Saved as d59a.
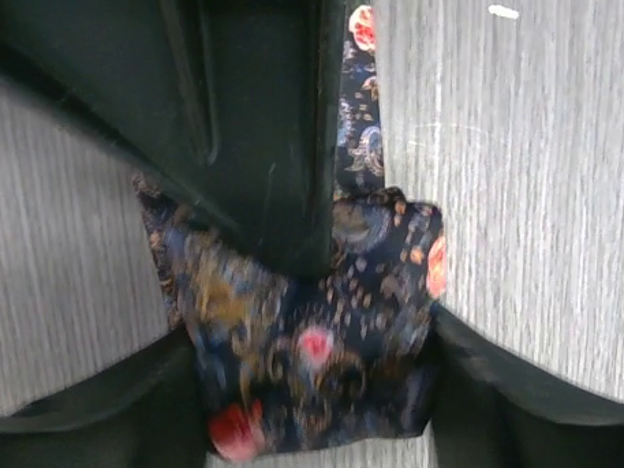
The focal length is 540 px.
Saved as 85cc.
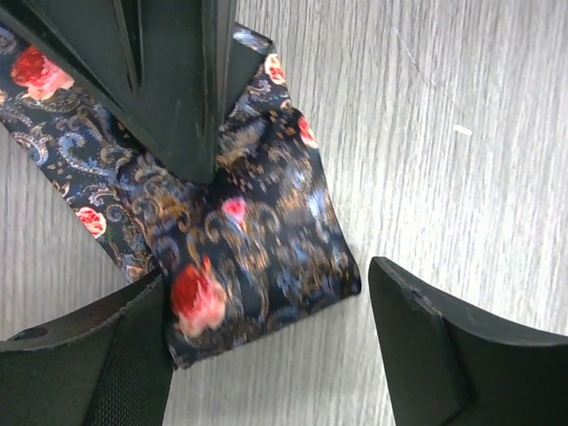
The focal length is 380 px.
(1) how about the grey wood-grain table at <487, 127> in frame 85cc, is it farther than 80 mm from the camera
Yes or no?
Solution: yes
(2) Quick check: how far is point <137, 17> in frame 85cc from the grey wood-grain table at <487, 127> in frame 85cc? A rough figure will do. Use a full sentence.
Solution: The distance separating point <137, 17> in frame 85cc and the grey wood-grain table at <487, 127> in frame 85cc is roughly 147 mm.
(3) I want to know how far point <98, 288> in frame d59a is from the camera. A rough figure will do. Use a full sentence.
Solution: The depth at point <98, 288> in frame d59a is 152 mm.
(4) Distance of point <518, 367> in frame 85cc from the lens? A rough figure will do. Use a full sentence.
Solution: Measured from the camera, point <518, 367> in frame 85cc is 56 mm away.
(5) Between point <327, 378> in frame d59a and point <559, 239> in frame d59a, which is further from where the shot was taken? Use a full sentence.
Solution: Comparing point <559, 239> in frame d59a with point <327, 378> in frame d59a, the object at greater depth is point <559, 239> in frame d59a.
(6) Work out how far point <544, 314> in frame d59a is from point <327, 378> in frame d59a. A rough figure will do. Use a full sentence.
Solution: Measured point to point, point <544, 314> in frame d59a and point <327, 378> in frame d59a are 90 mm apart.
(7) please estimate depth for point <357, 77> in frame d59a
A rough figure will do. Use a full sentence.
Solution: Along the camera's viewing axis, point <357, 77> in frame d59a is 131 mm out.
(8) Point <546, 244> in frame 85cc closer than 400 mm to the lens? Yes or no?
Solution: yes
